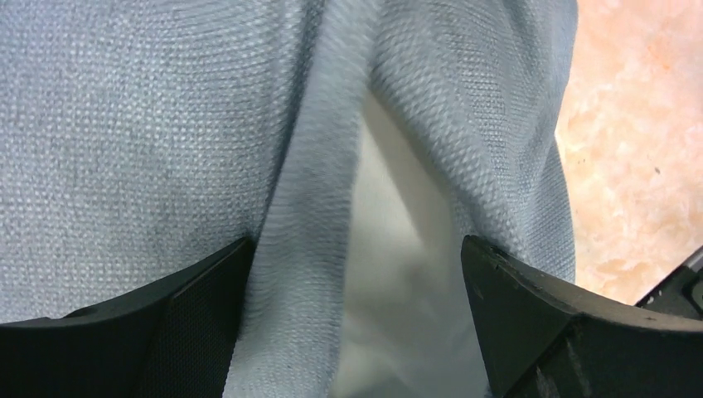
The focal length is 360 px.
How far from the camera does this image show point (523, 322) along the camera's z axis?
0.309ft

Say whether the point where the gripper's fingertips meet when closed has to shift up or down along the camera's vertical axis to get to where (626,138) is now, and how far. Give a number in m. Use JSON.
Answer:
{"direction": "up", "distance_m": 0.080}

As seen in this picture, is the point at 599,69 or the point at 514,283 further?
the point at 599,69

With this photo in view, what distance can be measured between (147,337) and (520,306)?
9.0 cm

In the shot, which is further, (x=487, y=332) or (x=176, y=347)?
(x=487, y=332)

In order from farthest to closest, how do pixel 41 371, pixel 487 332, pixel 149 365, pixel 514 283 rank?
pixel 487 332, pixel 514 283, pixel 149 365, pixel 41 371

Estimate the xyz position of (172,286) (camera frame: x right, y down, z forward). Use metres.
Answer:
(-0.048, 0.023, 0.092)

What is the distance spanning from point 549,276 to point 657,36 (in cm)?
39.9

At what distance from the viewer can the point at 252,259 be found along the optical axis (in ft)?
0.483

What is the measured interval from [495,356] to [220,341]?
88 millimetres

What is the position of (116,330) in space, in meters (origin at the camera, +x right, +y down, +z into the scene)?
(-0.045, 0.024, 0.066)

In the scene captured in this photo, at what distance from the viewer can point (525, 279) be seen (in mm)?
97

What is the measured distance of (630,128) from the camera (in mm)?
351

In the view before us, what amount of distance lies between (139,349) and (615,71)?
44.0 centimetres

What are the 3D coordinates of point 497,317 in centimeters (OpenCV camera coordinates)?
(4.4, 3.7, 11.1)

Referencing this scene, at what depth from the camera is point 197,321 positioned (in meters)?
0.098

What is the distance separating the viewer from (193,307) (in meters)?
0.095

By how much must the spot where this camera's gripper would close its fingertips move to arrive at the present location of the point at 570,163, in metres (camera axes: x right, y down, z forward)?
(0.208, -0.054, 0.197)

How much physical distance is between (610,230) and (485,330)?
0.302 meters

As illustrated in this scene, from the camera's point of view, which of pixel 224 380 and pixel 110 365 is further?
pixel 224 380

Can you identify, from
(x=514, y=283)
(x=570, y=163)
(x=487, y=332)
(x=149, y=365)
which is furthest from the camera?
(x=570, y=163)

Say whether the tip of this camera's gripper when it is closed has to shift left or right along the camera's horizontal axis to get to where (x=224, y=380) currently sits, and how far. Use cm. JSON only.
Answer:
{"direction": "left", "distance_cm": 4.4}

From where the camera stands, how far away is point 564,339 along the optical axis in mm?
75

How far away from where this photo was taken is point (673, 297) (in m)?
0.345

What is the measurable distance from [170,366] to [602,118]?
0.408 metres

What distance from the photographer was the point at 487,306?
0.394 feet

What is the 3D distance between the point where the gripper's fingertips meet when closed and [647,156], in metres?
0.356
